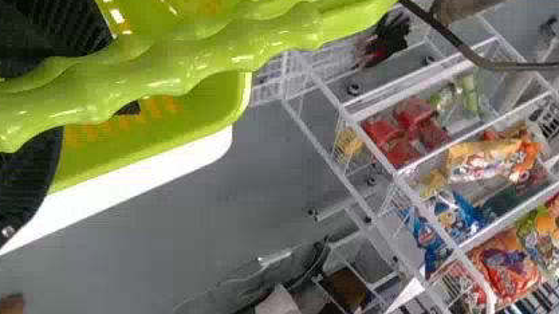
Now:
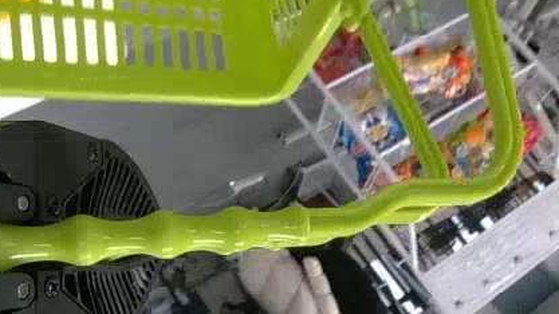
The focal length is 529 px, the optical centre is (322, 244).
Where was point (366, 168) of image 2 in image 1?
[436, 257]
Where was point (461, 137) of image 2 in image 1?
[530, 225]
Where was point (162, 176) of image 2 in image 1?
[193, 252]
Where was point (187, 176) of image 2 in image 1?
[216, 252]
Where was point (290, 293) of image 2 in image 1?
out of view
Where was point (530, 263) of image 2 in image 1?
out of view
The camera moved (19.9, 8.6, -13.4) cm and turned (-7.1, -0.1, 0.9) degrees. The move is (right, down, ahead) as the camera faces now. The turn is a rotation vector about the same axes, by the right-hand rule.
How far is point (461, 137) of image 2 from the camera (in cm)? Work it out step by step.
Same point in image 1: (530, 225)
Lens distortion: small
Corrected for the turn = (530, 225) rotated by (7.1, 0.1, -0.9) degrees = (533, 155)
Shift in x = 533 - 461 = 72 px
Pixels from centre = 533 - 322 = 211 px
Depth = (focal length × move right - pixels from centre × move ahead) / shift = (529 × 19.9 - 211 × (-13.4)) / 72 = (10527.1 - (-2827.4)) / 72 = 13354.5 / 72 = 185.5 cm
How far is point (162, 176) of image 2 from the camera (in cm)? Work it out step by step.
Same point in image 1: (193, 252)
Lens distortion: small
Corrected for the turn = (193, 252) rotated by (7.1, 0.1, -0.9) degrees = (193, 188)
Shift in x = 193 - 162 = 31 px
Pixels from centre = 193 - 322 = -129 px
Depth = (focal length × move right - pixels from centre × move ahead) / shift = (529 × 19.9 - (-129) × (-13.4)) / 31 = (10527.1 - 1728.6) / 31 = 8798.5 / 31 = 283.8 cm
